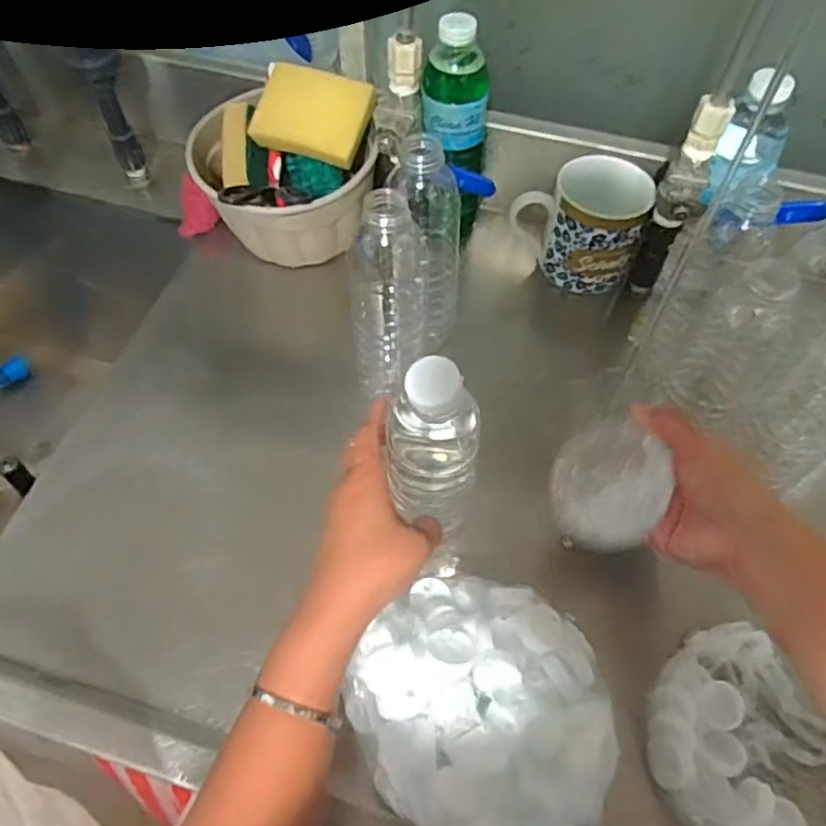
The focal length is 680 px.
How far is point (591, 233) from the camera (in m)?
0.618
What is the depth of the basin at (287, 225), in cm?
65.7
